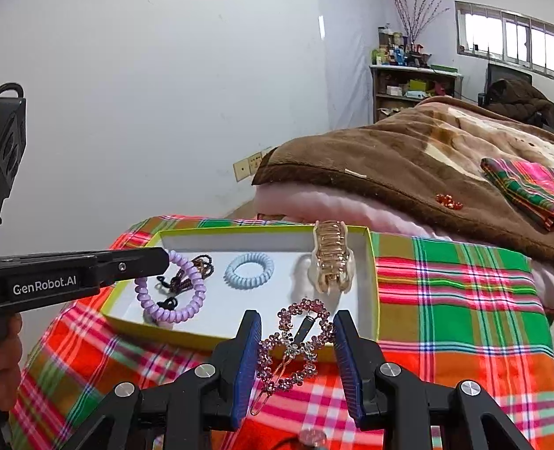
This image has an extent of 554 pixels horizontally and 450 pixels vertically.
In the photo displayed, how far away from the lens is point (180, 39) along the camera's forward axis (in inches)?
31.93

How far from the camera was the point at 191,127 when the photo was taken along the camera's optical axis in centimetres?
99.2

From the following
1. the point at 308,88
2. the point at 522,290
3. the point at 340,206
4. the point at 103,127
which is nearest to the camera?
the point at 522,290

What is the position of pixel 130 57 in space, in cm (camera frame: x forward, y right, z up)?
(70.7, -50.8, 58.7)

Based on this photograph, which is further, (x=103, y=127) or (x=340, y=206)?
(x=103, y=127)

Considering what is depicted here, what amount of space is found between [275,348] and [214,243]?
0.247 m

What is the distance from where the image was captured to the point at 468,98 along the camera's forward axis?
1704 mm

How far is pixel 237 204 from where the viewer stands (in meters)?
1.292

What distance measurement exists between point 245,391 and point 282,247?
0.819 ft

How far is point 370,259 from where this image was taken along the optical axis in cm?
25.8

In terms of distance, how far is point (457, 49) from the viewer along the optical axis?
158.7 cm

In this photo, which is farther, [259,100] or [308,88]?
[308,88]

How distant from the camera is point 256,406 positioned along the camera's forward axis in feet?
0.572

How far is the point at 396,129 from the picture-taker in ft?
2.059

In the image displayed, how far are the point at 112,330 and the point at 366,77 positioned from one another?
7.360 ft

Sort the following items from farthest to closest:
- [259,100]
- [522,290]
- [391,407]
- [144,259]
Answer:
[259,100] → [522,290] → [144,259] → [391,407]

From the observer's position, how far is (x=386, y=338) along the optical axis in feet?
0.677

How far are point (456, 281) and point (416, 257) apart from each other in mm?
56

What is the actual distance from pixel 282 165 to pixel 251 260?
0.856 feet

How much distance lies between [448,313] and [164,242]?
1.181 feet

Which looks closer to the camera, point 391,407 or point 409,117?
point 391,407

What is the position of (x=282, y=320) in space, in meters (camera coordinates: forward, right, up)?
(0.119, 0.002, -0.044)

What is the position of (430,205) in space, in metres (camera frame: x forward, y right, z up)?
(0.394, 0.250, 0.037)
